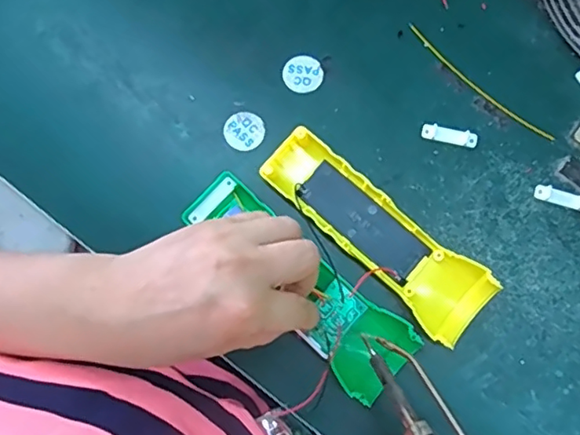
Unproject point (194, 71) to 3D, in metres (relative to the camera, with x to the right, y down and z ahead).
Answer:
(-0.066, -0.102, 0.402)

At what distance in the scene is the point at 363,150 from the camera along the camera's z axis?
1.260 feet

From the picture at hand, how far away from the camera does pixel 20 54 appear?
431 millimetres

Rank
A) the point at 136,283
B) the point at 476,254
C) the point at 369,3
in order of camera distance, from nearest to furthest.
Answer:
the point at 136,283
the point at 476,254
the point at 369,3

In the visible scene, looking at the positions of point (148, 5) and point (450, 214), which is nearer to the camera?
point (450, 214)

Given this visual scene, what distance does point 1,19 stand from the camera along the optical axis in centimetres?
44.3

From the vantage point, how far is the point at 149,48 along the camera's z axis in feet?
1.330

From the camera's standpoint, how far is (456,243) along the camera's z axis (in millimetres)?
367

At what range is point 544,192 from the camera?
1.199ft

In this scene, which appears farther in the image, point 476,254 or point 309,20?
point 309,20

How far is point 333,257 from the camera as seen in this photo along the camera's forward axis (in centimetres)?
37.7

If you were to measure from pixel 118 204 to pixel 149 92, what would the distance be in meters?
0.081

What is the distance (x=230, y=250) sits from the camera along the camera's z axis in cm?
27.6

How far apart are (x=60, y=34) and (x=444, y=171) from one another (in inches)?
11.36

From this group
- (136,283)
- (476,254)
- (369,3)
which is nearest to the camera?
(136,283)

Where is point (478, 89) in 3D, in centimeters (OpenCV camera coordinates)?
(13.2, -9.0, 38.5)

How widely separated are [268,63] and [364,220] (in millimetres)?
131

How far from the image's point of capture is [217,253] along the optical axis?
0.275 m

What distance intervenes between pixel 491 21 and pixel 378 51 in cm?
8.5

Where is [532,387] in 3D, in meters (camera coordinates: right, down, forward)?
(0.152, 0.107, 0.349)

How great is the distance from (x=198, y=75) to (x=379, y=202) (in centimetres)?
15.5

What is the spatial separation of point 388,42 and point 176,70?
151 mm
